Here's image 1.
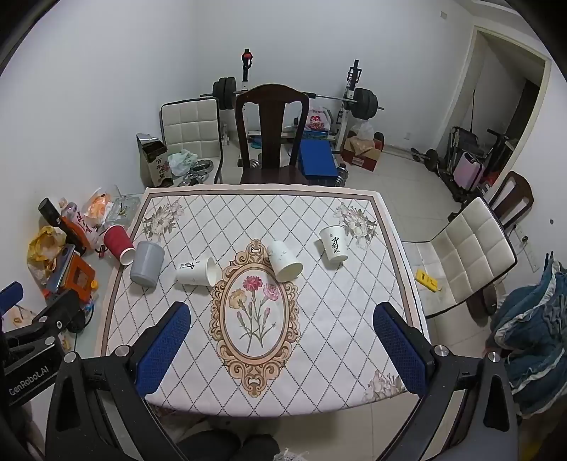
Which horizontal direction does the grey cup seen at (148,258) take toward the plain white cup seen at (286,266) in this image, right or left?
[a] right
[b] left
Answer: a
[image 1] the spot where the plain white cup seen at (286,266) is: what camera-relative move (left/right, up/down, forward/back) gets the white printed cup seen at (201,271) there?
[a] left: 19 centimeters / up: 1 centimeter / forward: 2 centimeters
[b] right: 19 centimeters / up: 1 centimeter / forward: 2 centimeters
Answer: b
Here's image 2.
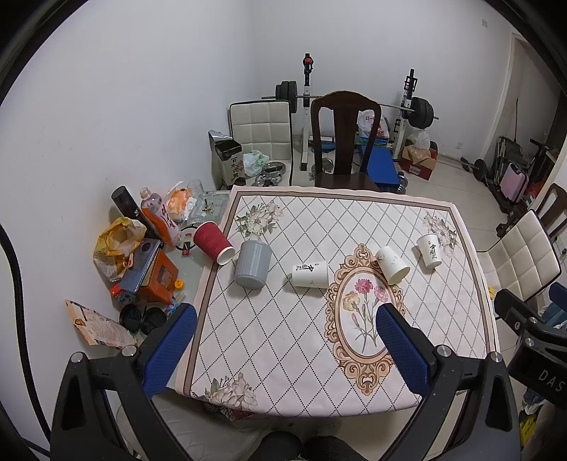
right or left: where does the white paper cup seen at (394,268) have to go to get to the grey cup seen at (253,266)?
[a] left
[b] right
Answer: a
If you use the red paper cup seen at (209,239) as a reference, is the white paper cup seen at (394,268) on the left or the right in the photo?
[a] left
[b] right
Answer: b
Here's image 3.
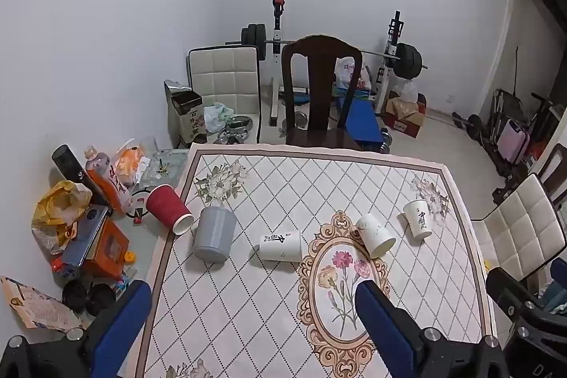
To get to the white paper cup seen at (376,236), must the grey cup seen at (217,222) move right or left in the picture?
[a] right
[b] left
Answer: a
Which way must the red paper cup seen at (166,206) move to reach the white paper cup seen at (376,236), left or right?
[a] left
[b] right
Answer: b
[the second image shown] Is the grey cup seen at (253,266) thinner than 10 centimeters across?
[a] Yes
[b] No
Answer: a
